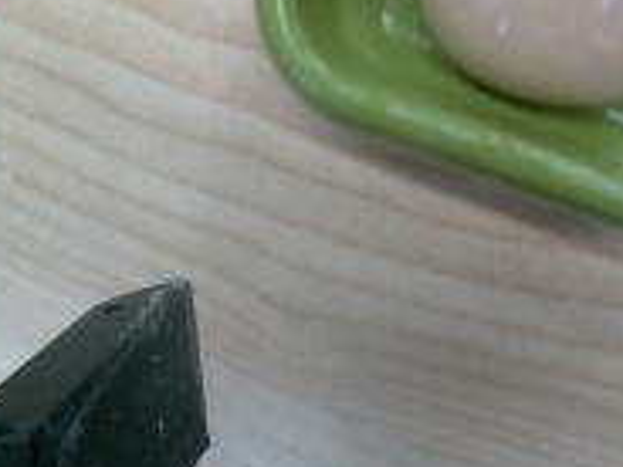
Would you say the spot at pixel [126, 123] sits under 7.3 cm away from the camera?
No.
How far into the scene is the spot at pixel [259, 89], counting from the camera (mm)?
The spot at pixel [259, 89] sits about 163 mm away.
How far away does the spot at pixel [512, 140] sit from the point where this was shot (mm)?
Somewhere near 120 mm.
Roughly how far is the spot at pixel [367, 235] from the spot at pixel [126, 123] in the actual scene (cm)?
Straight line: 5.7 cm.
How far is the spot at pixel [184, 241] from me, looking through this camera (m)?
It's about 0.172 m away.
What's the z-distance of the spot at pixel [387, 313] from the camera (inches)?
The depth is 6.5 in.
